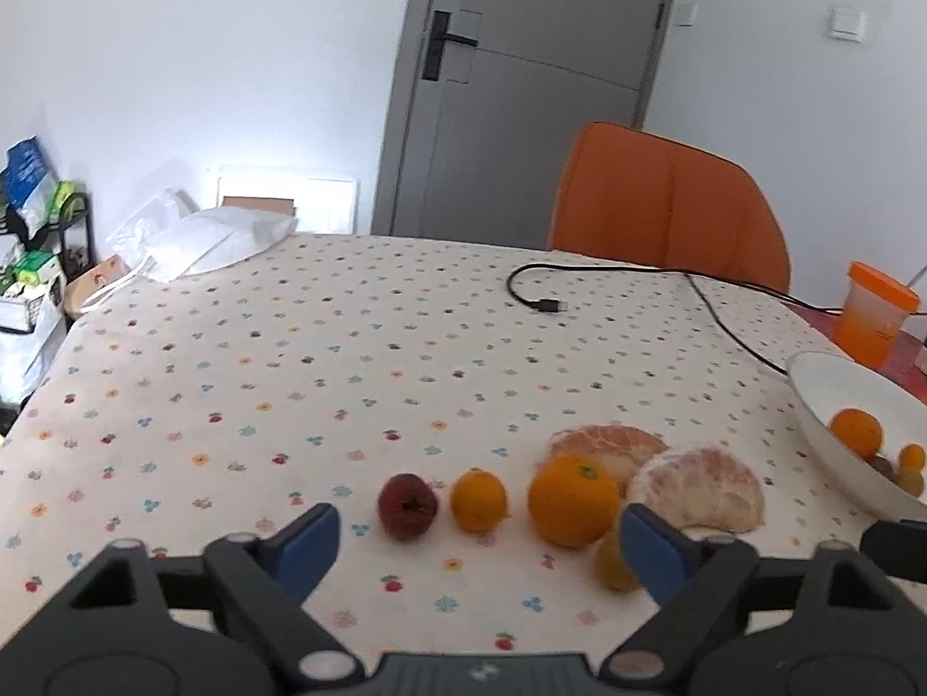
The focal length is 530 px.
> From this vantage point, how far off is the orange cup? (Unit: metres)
0.476
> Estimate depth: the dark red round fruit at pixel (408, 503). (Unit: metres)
0.198
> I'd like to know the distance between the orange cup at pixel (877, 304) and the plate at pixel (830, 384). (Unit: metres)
0.216
